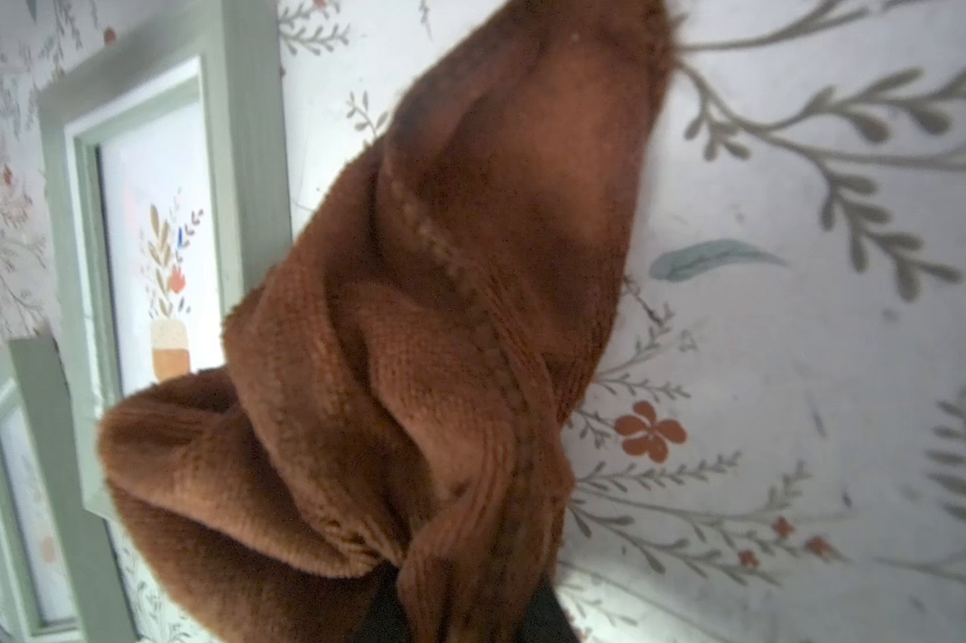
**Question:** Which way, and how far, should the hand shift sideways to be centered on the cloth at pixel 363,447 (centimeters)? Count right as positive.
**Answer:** -2.2

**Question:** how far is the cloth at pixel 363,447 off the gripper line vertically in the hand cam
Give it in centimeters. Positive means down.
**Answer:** -3.2

